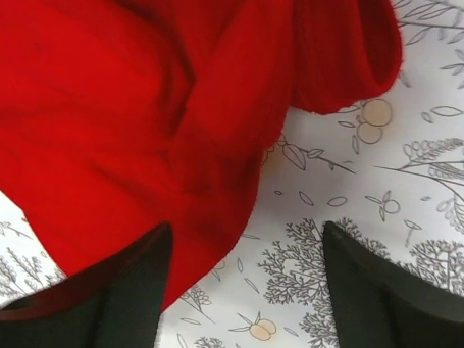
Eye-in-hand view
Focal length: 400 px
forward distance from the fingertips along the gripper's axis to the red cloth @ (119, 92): 0.020 m.
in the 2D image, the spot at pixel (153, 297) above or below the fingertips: Below.
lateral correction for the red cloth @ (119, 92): Left.
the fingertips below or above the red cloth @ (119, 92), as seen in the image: Below.
